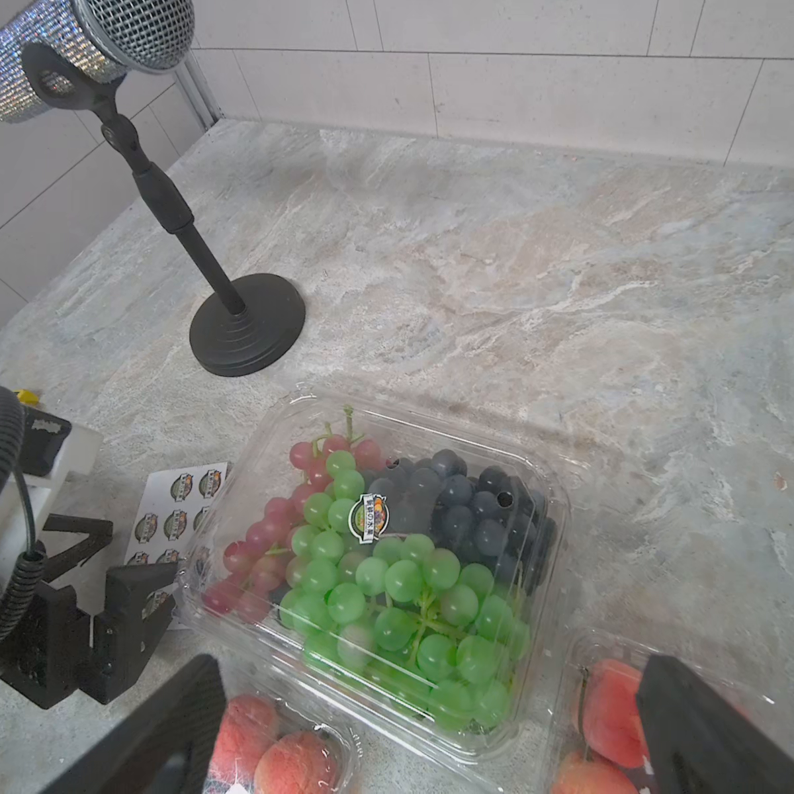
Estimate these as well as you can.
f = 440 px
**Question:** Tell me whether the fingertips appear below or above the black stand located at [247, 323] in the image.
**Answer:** below

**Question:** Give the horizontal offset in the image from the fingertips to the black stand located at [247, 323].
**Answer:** left by 17.7 cm

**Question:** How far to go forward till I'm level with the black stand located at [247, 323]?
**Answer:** 35.6 cm

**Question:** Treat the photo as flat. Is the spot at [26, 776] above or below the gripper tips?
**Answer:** below

